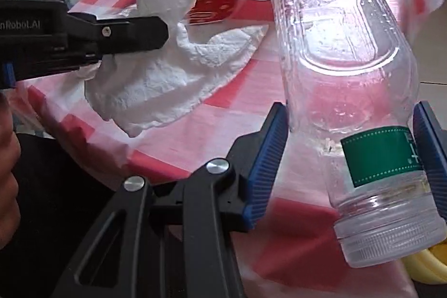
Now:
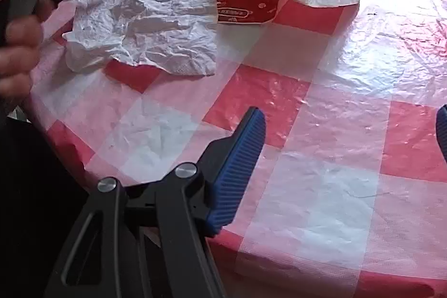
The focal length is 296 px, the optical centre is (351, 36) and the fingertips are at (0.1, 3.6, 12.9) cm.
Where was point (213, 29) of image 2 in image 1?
[186, 30]
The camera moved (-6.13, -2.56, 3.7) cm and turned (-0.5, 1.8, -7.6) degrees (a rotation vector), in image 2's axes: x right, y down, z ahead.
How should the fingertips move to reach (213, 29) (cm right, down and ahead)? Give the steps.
Match in image 1: (186, 30)
Lens distortion: too large to triangulate
Estimated depth ≈ 23.1 cm
Right of the camera ≈ -11.7 cm
Down from the camera ≈ -0.6 cm
From the fingertips = (right, down, depth) − fingertips = (-11.7, -0.6, 23.1) − (0.1, 3.6, 12.9) = (-11.8, -4.2, 10.2) cm
Between the fingers? no
